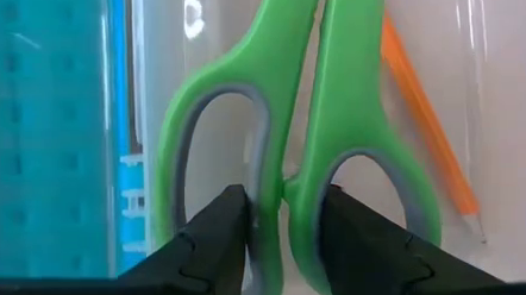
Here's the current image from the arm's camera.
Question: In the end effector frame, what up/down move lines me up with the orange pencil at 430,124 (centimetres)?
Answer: Shift 1.2 cm up to line up.

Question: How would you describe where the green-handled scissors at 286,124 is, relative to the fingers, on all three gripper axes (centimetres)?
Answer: That's 0.2 cm to the left, 2.6 cm up and 0.6 cm back.

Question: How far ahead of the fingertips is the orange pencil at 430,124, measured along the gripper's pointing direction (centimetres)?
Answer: Estimated 3.6 cm.

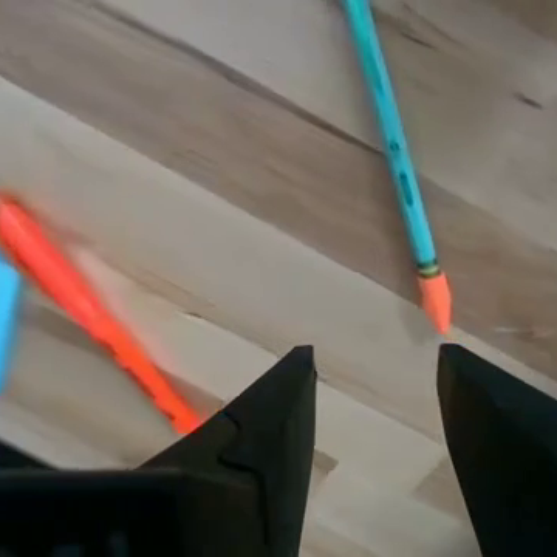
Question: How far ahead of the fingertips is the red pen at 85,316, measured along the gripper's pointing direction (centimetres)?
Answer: Estimated 10.1 cm.

